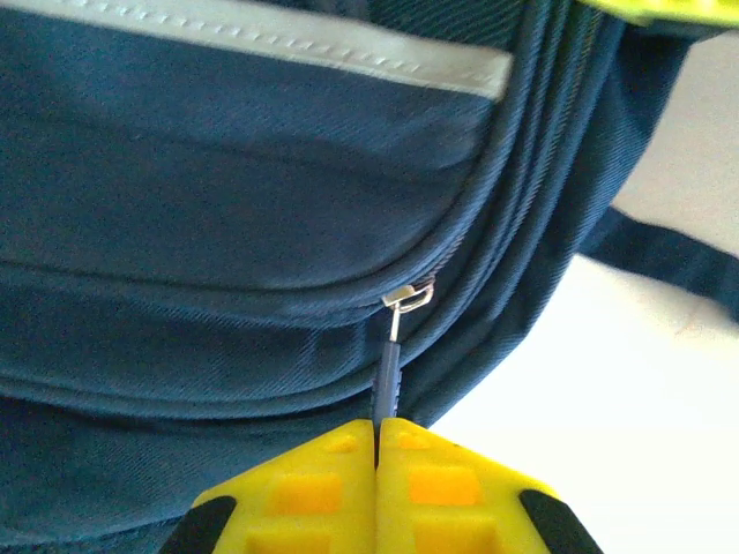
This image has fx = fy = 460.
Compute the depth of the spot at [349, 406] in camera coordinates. 122 mm.
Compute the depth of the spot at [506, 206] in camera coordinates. 111 mm.
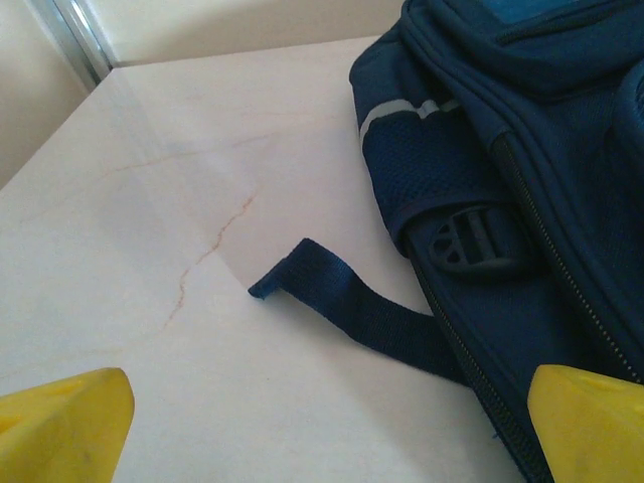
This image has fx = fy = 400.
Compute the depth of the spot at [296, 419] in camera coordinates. 152 mm.
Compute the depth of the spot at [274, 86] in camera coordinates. 345 mm.
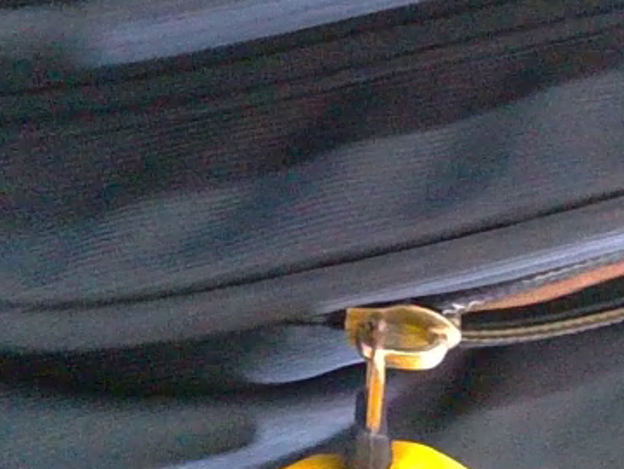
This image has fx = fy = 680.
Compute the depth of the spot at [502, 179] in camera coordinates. 93 mm.
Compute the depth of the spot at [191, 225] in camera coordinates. 98 mm.
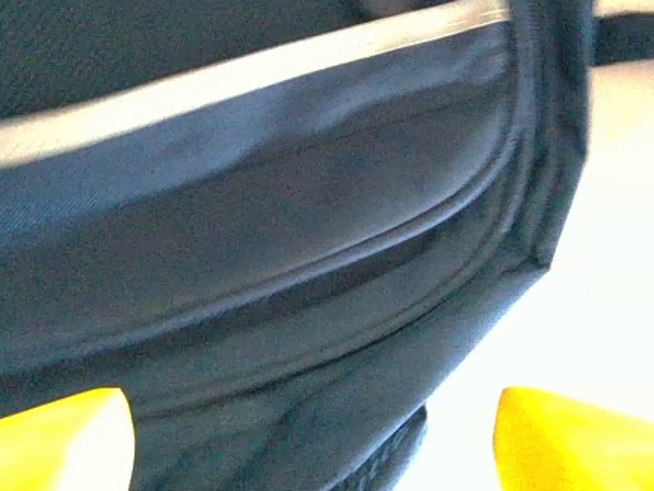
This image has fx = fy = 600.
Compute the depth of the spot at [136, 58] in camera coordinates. 152 mm.
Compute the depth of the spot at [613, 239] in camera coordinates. 279 mm.
